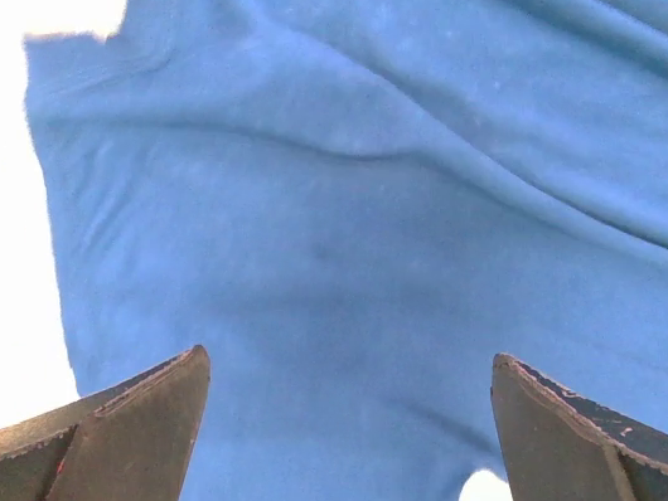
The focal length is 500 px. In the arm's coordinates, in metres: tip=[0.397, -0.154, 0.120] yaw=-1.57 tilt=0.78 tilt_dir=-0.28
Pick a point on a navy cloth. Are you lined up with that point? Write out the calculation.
Navy cloth: pixel (364, 197)
Where the gripper would land if lowered vertically: (303, 311)
Gap right in the picture ~ 0.030 m
Gap up in the picture ~ 0.056 m
Picture right, in the arm's axes = (cos(yaw), sin(yaw)) = (cos(-1.57), sin(-1.57)) = (0.001, -1.000)
Picture up, in the arm's axes = (-sin(yaw), cos(yaw)) = (1.000, 0.001)
Move = gap right * picture right + gap up * picture up = 0.030 * (0.001, -1.000) + 0.056 * (1.000, 0.001) = (0.056, -0.030) m
Target = tip + move = (0.397, -0.154) + (0.056, -0.030) = (0.453, -0.184) m
Length of the move = sqrt(0.056**2 + (-0.030)**2) = 0.064 m
Lined up (within 0.02 m)? 0.064 >= 0.02, so no
